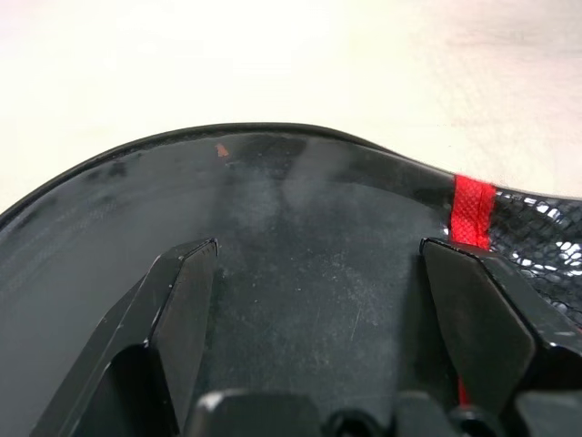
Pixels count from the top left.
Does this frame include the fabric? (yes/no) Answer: yes
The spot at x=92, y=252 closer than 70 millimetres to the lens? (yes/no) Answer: no
